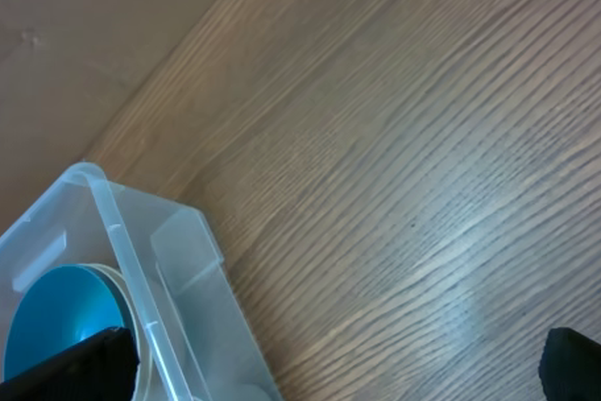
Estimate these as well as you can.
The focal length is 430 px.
Input: How much more must the gripper move forward for its fingers to be level with the blue bowl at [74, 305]?
Output: About 10.8 in
Input: Would a 4 in advance of the TCP along its approach vector fall short of the container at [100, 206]?
Output: Yes
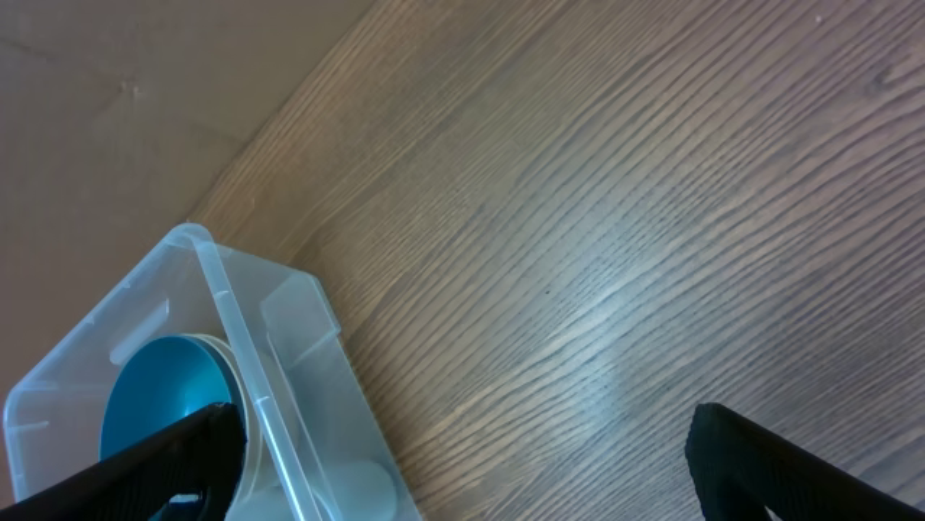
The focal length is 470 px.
Input: How much more must the gripper move forward for its fingers to be level with the container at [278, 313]?
Output: About 12.5 in
Input: Would a 6 in advance of the TCP along its approach vector fall short of the blue bowl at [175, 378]?
Output: Yes
